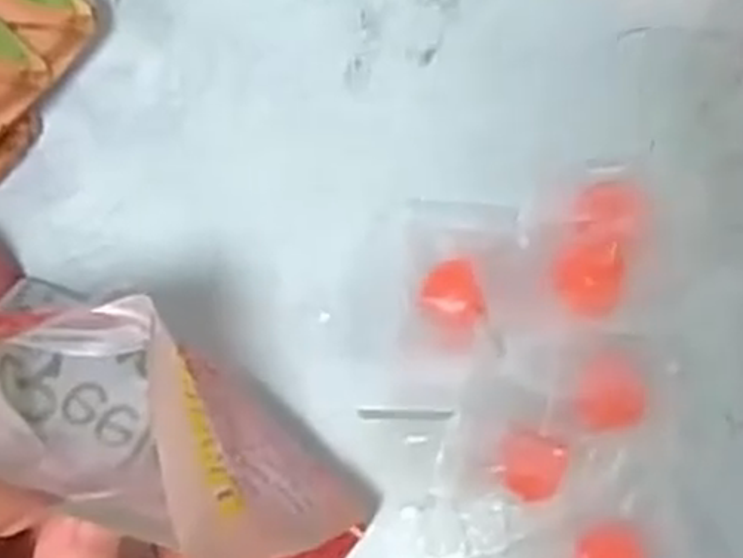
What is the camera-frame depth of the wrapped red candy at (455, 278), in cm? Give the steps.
Edges: (460, 203), (460, 355)
Physical span across the line of sight ~ 4.4 cm
Span in pixels = 355 - 203 = 152 px
Focal length ~ 1110 px
Distance = focal length * physical span / span in pixels = 1110 * 4.4 / 152 = 32.1 cm
